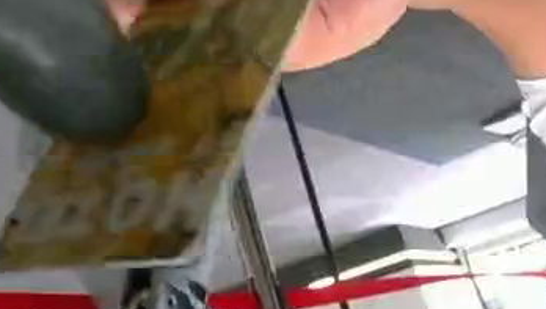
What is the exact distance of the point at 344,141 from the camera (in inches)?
137.45

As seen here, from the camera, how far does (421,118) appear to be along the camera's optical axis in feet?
11.514

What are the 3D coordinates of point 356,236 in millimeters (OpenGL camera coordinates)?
(626, -647, -5552)

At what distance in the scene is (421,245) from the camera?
19.204 ft

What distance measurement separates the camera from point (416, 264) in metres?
5.802

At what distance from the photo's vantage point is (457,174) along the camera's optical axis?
15.494 ft

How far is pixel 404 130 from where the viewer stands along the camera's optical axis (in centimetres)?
359.9

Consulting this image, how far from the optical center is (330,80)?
2.763m

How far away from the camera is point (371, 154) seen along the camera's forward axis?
3.795 metres

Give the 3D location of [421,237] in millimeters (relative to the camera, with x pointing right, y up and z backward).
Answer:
(1164, -690, -5881)

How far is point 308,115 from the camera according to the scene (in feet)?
9.951
